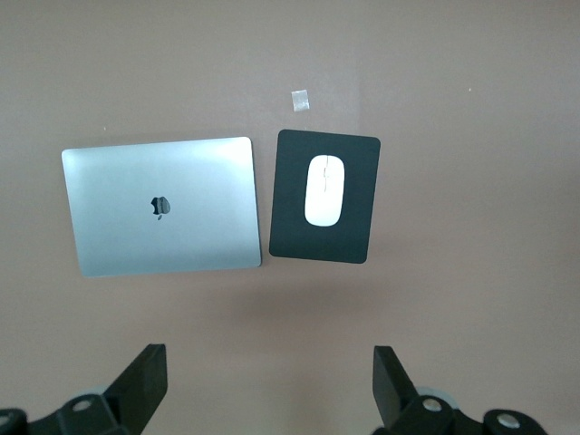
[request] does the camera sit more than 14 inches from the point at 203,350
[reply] Yes
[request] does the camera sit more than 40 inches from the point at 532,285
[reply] No
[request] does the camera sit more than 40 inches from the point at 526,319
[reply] No
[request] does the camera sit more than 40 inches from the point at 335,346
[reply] No
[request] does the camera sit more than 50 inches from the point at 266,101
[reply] No
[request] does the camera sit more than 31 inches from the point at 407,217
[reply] No
